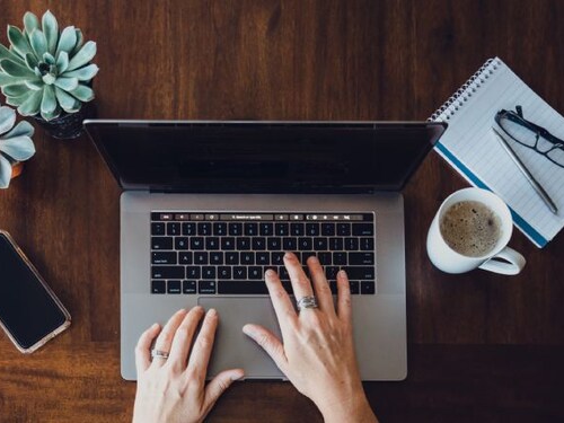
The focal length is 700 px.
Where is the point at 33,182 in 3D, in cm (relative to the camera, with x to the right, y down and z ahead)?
(-37, -4, 105)

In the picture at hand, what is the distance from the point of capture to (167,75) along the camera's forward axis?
1.07 m

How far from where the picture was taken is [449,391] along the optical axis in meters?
1.01

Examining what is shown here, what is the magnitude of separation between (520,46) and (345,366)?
557 millimetres

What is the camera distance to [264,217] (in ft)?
3.32

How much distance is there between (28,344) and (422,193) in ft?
2.01

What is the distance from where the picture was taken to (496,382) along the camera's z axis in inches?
40.0

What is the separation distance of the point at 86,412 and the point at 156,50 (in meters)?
0.55

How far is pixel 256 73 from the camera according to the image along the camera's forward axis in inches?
42.3

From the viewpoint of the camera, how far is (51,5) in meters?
1.07

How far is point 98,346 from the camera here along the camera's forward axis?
1.01 m

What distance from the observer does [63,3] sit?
107cm

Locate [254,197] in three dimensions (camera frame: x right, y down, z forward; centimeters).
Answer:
(-4, -2, 102)

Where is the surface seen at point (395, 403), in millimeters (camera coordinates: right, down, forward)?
(163, 275, 1008)

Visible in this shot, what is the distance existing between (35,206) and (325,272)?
17.3 inches

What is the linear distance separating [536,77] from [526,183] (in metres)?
0.17

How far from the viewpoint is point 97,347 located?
3.32ft

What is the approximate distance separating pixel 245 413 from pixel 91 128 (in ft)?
1.49
